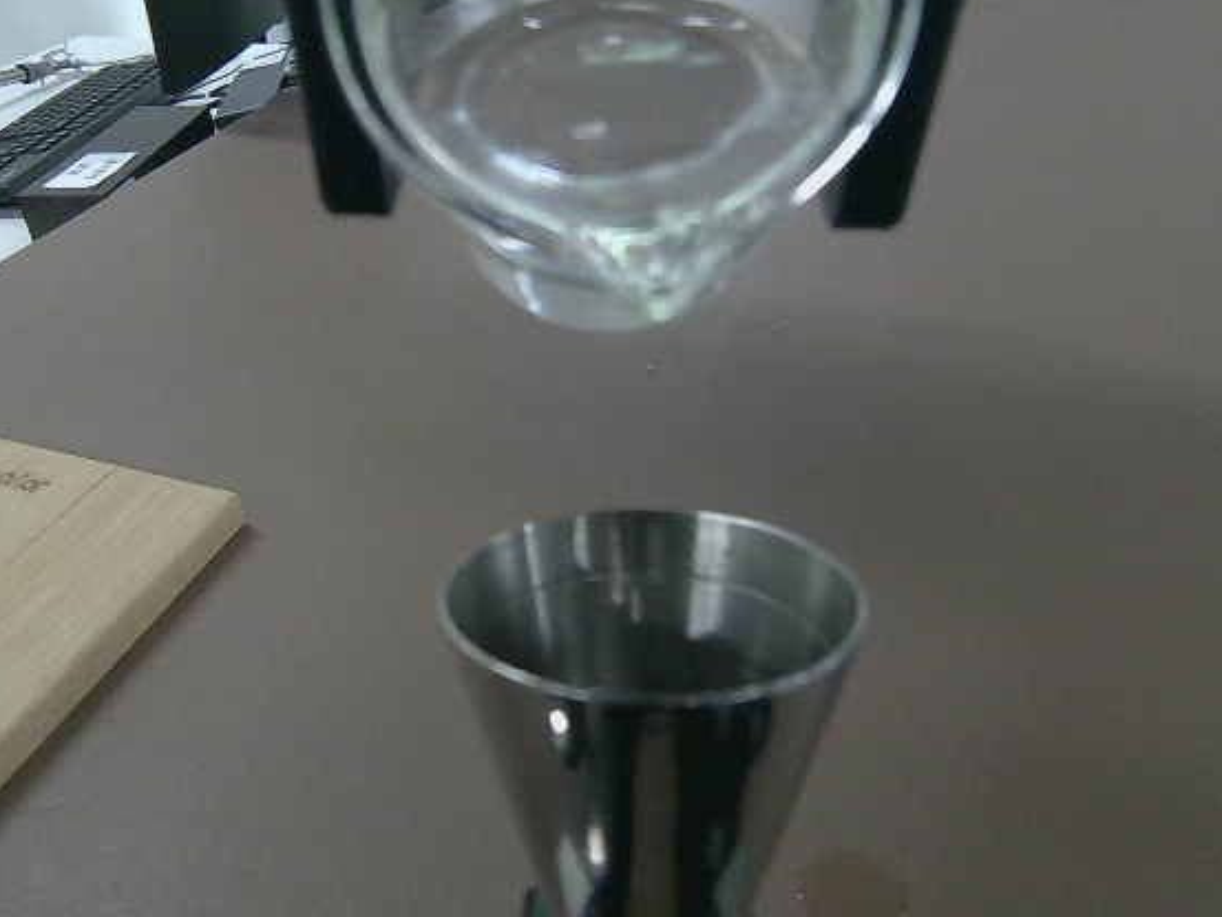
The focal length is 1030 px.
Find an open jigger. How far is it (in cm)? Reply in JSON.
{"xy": [652, 675], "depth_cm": 14.5}
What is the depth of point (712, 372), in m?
0.526
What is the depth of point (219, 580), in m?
0.417
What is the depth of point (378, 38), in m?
0.091
